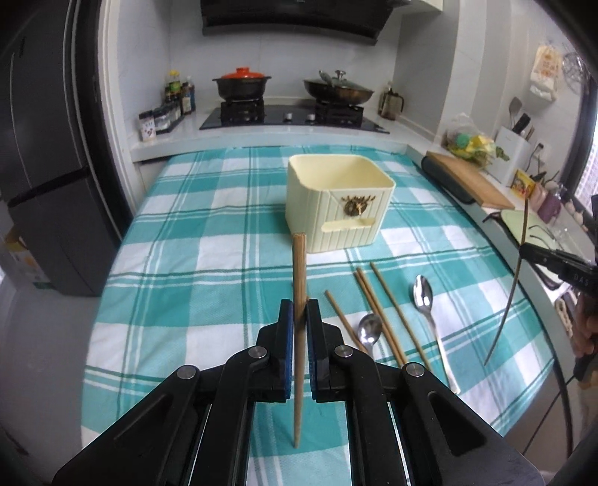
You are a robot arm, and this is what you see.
Tell me if the wooden chopstick at (299, 269) is farther away than the cream utensil holder at (336, 202).
=> no
Tell me if the teal checked cloth at (209, 262) is farther away than the stove at (292, 118).
=> no
Tell me if the point at (237, 350) is farther away than the red-lidded pot at (242, 84).
=> no
Tell me if the wok at (338, 90) is farther away than the point at (145, 373).
=> yes
Tell me if the point at (254, 60) is farther away than the point at (133, 290).
=> yes
Tell me if the point at (256, 184) is farther away than the point at (240, 247).
=> yes
